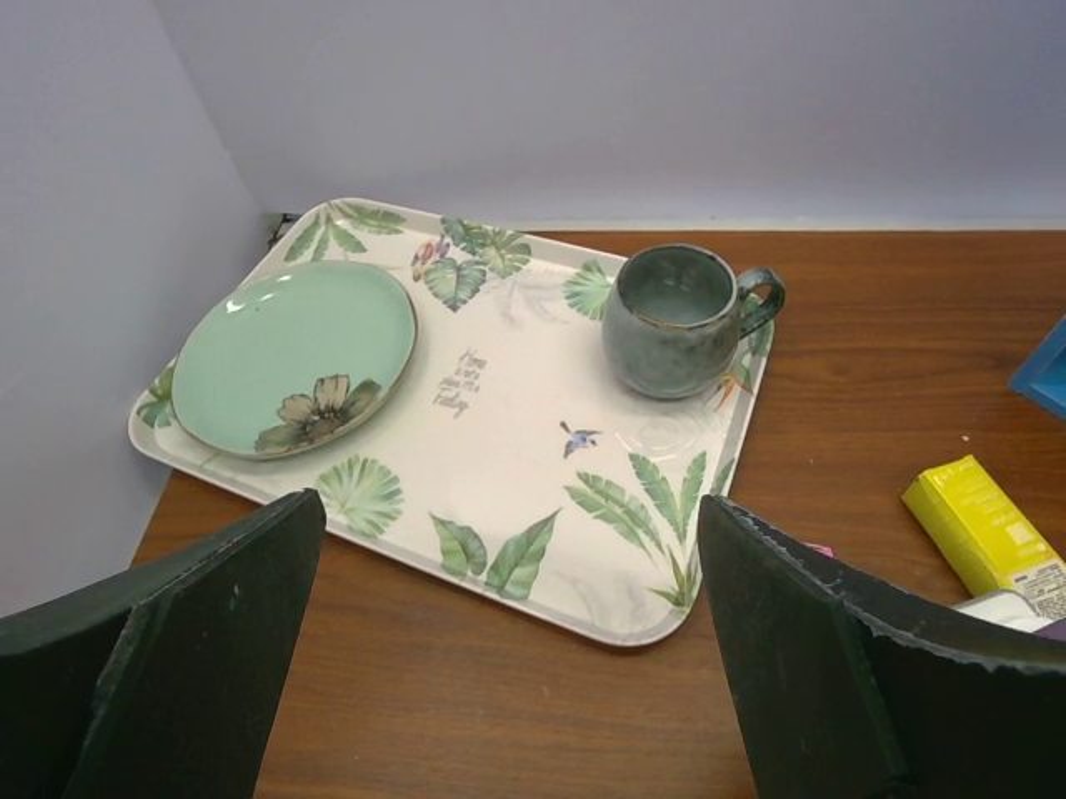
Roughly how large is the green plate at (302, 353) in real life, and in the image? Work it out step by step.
Real span ≈ 19.4 cm
Edges: (173, 400), (415, 320)
Span in the image = √((415 − 173)² + (400 − 320)²) = 255 px
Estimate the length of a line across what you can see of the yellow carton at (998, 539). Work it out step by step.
Real span ≈ 4.9 cm
Edges: (960, 573), (1024, 518)
Span in the image = √((1024 − 960)² + (573 − 518)²) = 84 px
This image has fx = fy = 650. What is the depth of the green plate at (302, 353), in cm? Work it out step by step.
Distance = focal length × real span ÷ span in the image = 650 × 19.4 ÷ 255 = 49.5 cm
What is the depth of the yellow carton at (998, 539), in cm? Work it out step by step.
Distance = focal length × real span ÷ span in the image = 650 × 4.9 ÷ 84 = 37.9 cm
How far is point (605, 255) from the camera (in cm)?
56.1
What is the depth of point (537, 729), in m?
0.369
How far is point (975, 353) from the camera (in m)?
0.494
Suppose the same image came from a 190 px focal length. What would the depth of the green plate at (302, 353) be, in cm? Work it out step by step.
Distance = focal length × real span ÷ span in the image = 190 × 19.4 ÷ 255 = 14.5 cm
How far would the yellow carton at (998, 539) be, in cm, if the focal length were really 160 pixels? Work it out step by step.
Distance = focal length × real span ÷ span in the image = 160 × 4.9 ÷ 84 = 9.3 cm
